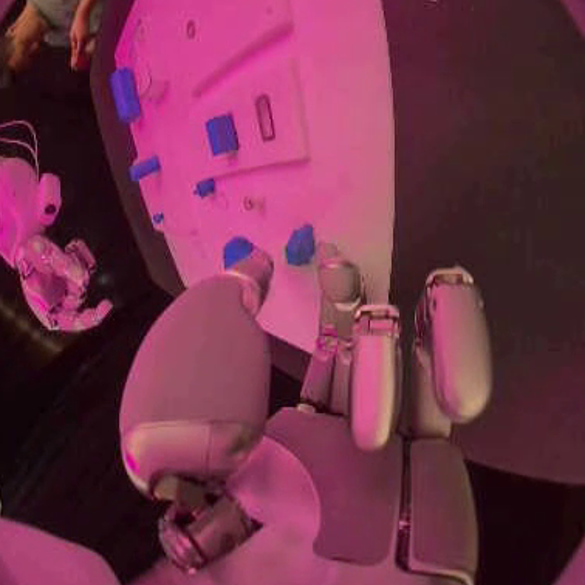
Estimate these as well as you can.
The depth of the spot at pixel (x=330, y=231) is 143mm.
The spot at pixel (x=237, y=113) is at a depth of 127mm.
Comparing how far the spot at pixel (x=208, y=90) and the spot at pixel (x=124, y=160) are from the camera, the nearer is the spot at pixel (x=208, y=90).
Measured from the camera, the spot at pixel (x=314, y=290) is 179mm away.
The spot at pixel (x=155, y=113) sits 184mm from the camera.
